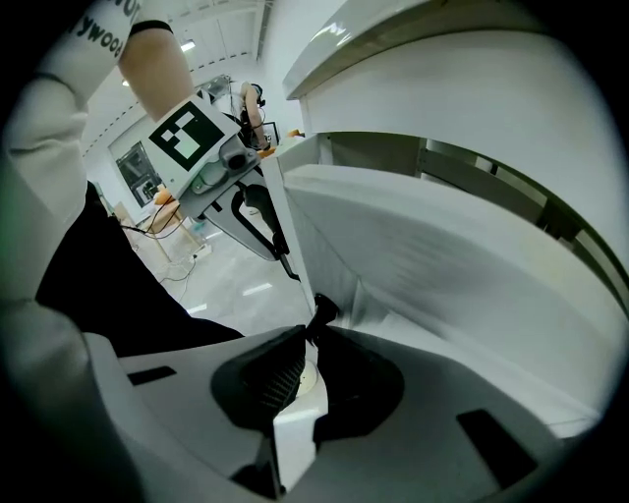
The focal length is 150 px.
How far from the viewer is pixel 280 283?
32.40 inches

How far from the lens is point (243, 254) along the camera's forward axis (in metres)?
1.067

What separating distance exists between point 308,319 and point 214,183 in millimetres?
664

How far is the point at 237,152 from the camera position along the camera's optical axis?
11.0 centimetres

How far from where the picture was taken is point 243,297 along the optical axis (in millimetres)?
807

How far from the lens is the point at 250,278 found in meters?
0.892

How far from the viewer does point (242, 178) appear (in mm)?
140

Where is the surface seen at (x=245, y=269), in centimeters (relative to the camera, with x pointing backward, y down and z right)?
(-95.6, 12.5, -46.7)

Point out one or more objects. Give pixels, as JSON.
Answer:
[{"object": "white overhang", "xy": [442, 50]}]

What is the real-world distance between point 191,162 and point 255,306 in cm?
78.3

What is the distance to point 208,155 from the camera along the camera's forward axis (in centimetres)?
10.3

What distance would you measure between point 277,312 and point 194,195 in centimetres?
69.0

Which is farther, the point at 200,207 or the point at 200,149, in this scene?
the point at 200,207

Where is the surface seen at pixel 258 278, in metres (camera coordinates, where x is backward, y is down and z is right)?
(-0.880, 0.168, -0.339)

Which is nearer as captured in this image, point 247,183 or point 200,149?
point 200,149

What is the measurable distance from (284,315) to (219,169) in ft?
2.278

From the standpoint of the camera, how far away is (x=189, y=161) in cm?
9.6

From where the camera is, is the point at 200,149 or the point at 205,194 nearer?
the point at 200,149
